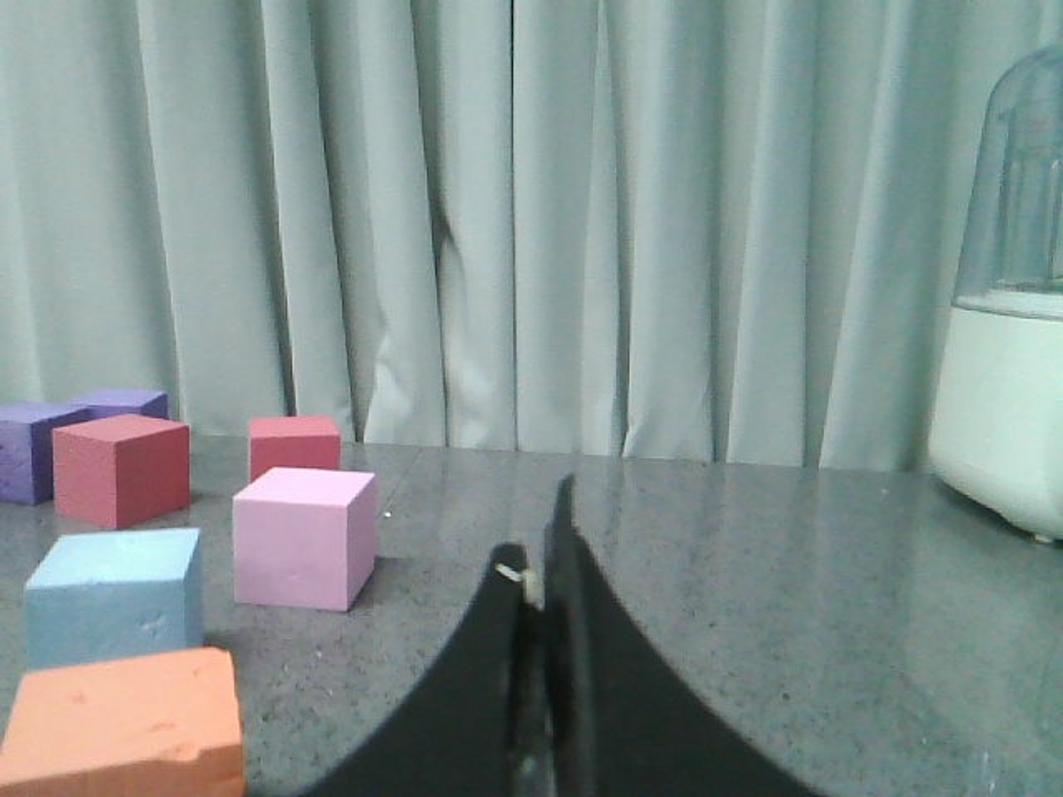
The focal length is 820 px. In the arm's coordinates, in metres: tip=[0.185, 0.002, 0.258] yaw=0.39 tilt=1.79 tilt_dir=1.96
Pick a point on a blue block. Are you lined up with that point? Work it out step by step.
Blue block: pixel (115, 591)
Going straight down, the gripper lands: below the picture
Error right in the picture ≈ -0.174 m
Error up in the picture ≈ 0.210 m
Picture right, in the arm's axes = (cos(yaw), sin(yaw)) = (cos(0.39), sin(0.39)) = (0.925, 0.380)
Picture up, in the arm's axes = (-sin(yaw), cos(yaw)) = (-0.380, 0.925)
Move = error right × picture right + error up × picture up = -0.174 × (0.925, 0.380) + 0.210 × (-0.380, 0.925) = (-0.241, 0.128) m
Target = tip + move = (0.185, 0.002) + (-0.241, 0.128) = (-0.056, 0.130) m
Length of the move = √((-0.241)² + 0.128²) = 0.273 m
Lined up (within 0.02 m)? 0.273 ≥ 0.02, so no
